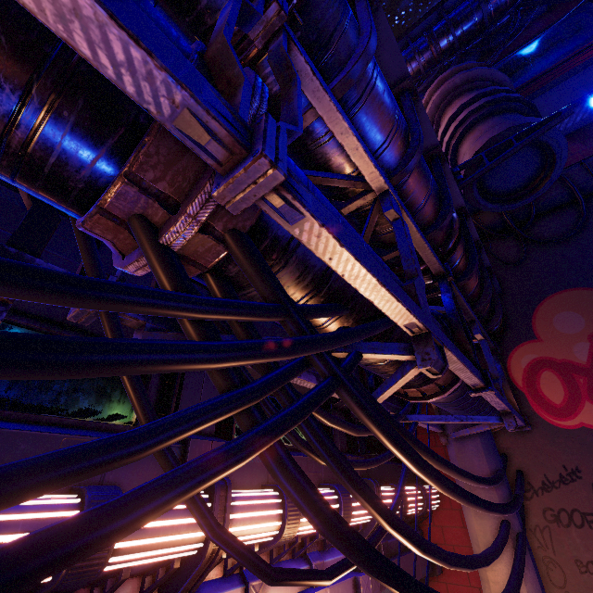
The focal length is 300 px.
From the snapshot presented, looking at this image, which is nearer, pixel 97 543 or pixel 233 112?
pixel 97 543

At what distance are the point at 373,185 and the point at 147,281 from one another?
13.7 feet

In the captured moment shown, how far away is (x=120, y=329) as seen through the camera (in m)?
2.38

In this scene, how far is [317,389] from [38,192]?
2103 mm

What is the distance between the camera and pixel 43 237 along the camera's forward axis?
91.4 inches

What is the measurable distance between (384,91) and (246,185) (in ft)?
12.1

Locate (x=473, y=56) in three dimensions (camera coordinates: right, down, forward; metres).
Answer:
(18.14, -24.61, 30.47)

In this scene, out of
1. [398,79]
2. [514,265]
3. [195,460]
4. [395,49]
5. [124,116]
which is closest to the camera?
[195,460]

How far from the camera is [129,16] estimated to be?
1005 millimetres

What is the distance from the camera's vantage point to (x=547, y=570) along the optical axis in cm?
729

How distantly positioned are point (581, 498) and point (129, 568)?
10.1m

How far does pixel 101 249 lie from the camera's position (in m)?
4.92

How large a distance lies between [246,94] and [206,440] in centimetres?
509

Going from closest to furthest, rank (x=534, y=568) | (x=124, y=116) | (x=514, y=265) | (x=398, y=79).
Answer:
(x=124, y=116) < (x=398, y=79) < (x=534, y=568) < (x=514, y=265)

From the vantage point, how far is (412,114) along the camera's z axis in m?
4.57

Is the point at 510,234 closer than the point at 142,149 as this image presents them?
No

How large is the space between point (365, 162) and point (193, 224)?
2.82 meters

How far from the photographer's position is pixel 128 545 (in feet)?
11.2

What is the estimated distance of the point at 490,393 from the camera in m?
4.64

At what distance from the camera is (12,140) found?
55.1 inches

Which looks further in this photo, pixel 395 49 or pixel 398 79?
pixel 398 79

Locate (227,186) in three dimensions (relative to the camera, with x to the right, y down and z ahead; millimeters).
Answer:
(-323, -514, 1388)

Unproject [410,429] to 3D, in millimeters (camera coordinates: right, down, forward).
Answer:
(2159, 2529, 5641)
